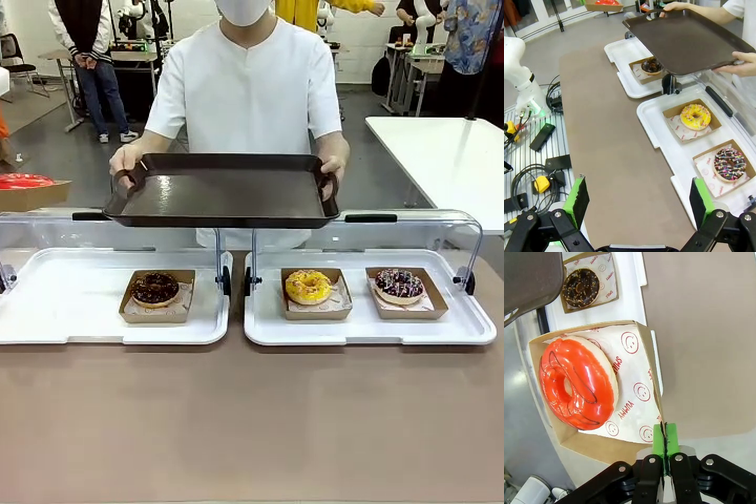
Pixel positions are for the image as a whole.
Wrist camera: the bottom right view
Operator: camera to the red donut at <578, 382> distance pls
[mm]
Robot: Its depth is about 155 mm.
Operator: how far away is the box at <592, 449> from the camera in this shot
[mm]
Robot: Estimated at 213 mm.
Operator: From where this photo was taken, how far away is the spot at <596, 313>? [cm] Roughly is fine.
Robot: The depth is 44 cm.
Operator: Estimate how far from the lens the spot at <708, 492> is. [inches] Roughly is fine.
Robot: Roughly 4 in.
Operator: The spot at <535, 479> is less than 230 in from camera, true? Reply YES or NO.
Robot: YES
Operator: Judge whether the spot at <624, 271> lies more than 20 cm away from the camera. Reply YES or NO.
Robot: YES
